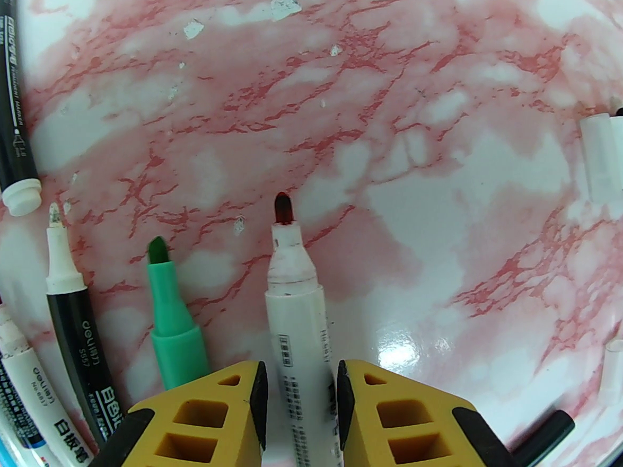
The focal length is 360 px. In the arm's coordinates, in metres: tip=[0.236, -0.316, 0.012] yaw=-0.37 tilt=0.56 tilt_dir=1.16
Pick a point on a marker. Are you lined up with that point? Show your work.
Marker: pixel (295, 298)
Where the gripper would land: (282, 362)
Gap right in the picture ≈ 0.004 m
Gap up in the picture ≈ 0.021 m
Picture right, in the arm's axes = (cos(yaw), sin(yaw)) = (cos(-0.37), sin(-0.37)) = (0.932, -0.362)
Picture up, in the arm's axes = (-sin(yaw), cos(yaw)) = (0.362, 0.932)
Move = gap right × picture right + gap up × picture up = 0.004 × (0.932, -0.362) + 0.021 × (0.362, 0.932) = (0.011, 0.018) m
New position = tip + move = (0.236, -0.316) + (0.011, 0.018) = (0.247, -0.298) m
Length of the move = √(0.011² + 0.018²) = 0.021 m
Lined up (within 0.02 m)? 0.021 ≥ 0.02, so no
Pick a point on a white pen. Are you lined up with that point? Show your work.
White pen: pixel (24, 368)
Where the gripper would land: (282, 362)
Gap right in the picture ≈ -0.090 m
Gap up in the picture ≈ -0.014 m
Picture right, in the arm's axes = (cos(yaw), sin(yaw)) = (cos(-0.37), sin(-0.37)) = (0.932, -0.362)
Picture up, in the arm's axes = (-sin(yaw), cos(yaw)) = (0.362, 0.932)
Move = gap right × picture right + gap up × picture up = -0.090 × (0.932, -0.362) + (-0.014) × (0.362, 0.932) = (-0.089, 0.020) m
New position = tip + move = (0.236, -0.316) + (-0.089, 0.020) = (0.147, -0.296) m
Length of the move = √((-0.089)² + 0.020²) = 0.091 m
Lined up (within 0.02 m)? 0.091 ≥ 0.02, so no
